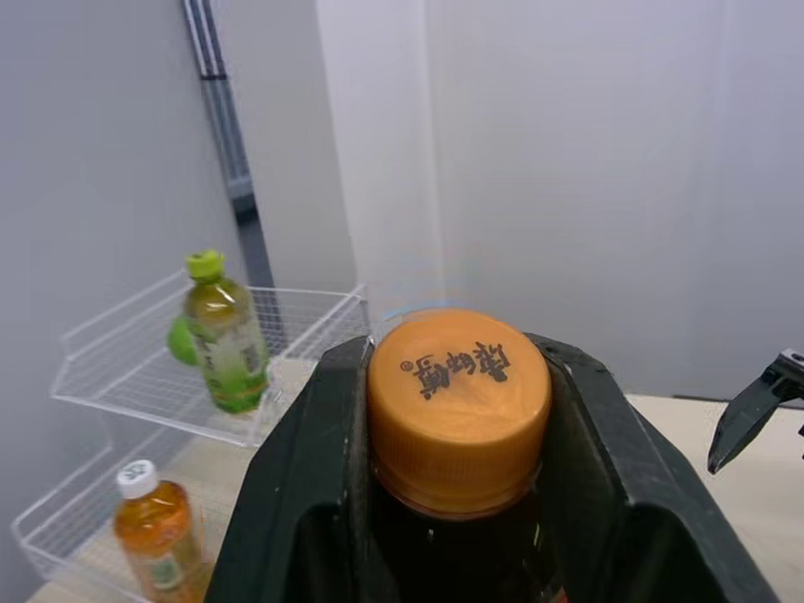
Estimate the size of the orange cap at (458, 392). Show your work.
Actual size ≈ 3.4 cm
Opposite edges: (433, 518), (474, 312)
Apparent size = sqrt((474 - 433)^2 + (518 - 312)^2) = 210 px
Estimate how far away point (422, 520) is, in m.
0.078
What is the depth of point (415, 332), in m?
0.084
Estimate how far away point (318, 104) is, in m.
0.829
